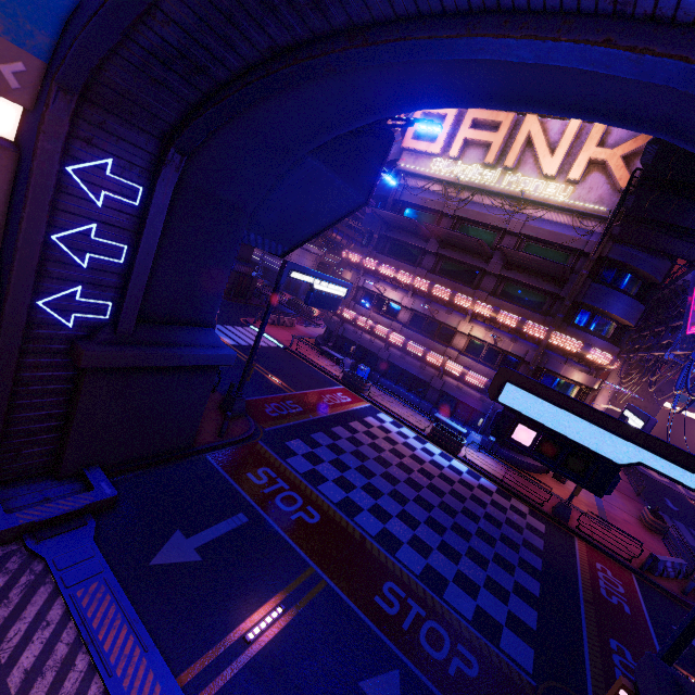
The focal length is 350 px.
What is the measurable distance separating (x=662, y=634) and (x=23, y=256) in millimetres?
23662

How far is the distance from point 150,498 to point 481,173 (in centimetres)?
2673

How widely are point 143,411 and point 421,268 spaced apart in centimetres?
2252

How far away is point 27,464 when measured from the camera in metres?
8.67

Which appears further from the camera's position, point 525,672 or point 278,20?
point 525,672

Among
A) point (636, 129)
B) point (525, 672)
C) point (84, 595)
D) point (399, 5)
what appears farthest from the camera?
point (525, 672)

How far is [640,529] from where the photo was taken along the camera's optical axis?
73.9ft

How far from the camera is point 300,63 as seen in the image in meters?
5.84

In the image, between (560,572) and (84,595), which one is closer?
(84,595)

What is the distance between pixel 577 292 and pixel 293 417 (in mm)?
19135

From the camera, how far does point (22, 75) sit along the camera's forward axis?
5895 mm

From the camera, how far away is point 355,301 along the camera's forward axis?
3102cm

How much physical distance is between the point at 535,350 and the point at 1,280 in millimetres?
25572

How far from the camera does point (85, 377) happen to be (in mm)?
8477

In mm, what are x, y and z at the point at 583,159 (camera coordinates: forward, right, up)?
(20797, 14135, 11276)

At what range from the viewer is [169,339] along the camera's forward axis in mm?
9953

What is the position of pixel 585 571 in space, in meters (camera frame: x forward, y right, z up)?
(15.57, 10.68, -10.05)

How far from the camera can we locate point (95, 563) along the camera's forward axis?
7727 millimetres

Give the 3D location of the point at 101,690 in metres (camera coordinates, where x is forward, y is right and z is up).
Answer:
(5.96, -4.22, -5.88)

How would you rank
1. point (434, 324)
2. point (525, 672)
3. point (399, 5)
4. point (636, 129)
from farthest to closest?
point (434, 324) > point (525, 672) > point (636, 129) > point (399, 5)

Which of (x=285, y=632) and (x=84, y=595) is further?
(x=285, y=632)

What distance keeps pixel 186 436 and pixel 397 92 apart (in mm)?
11651

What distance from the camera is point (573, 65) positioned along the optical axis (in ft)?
13.4
